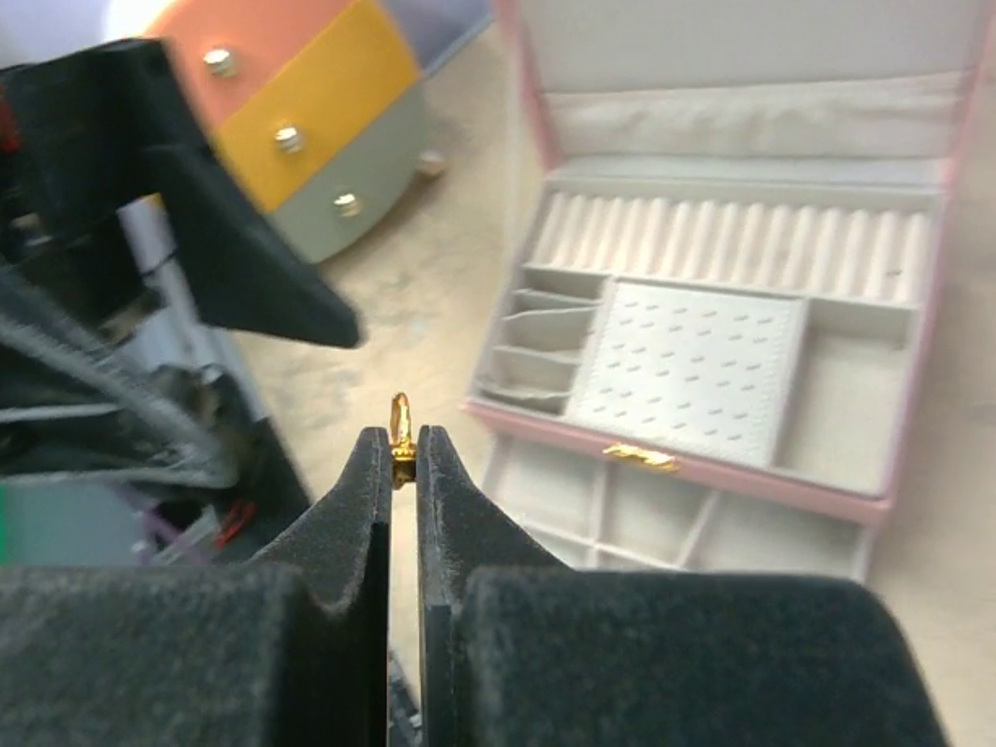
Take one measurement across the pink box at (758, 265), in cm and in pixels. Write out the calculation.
Physical size: about 22.7 cm
Edge pixels: (517, 255), (939, 274)
Apparent size = sqrt((939 - 517)^2 + (274 - 255)^2) = 422 px
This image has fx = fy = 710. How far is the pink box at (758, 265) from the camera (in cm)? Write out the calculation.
Depth = focal length * physical size / apparent size = 710 * 22.7 / 422 = 38.2 cm
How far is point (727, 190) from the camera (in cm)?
41.7
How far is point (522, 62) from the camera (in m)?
0.42
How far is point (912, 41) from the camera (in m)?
0.32
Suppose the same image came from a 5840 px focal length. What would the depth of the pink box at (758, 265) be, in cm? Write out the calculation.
Depth = focal length * physical size / apparent size = 5840 * 22.7 / 422 = 314.1 cm
